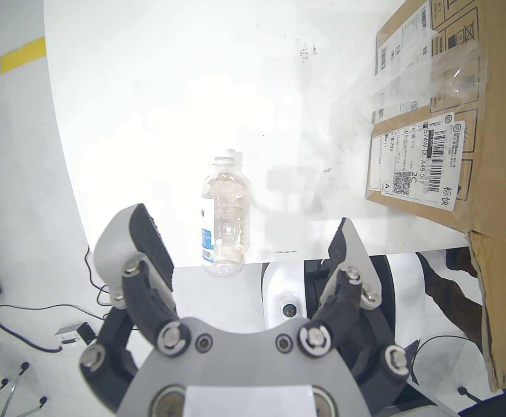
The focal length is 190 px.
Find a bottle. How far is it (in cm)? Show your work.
Pixel: (225, 190)
Endpoints: (223, 277), (227, 149)
Apparent size = sqrt((227 - 223)**2 + (277 - 149)**2) = 128 px
Physical size ~ 19.1 cm
Distance from the camera = focal length * physical size / apparent size = 190 * 19.1 / 128 = 28.4 cm
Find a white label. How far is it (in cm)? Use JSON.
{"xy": [412, 35], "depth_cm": 16.3}
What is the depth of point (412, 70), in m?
0.174
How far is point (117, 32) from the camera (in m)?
0.266
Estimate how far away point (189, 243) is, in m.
0.326
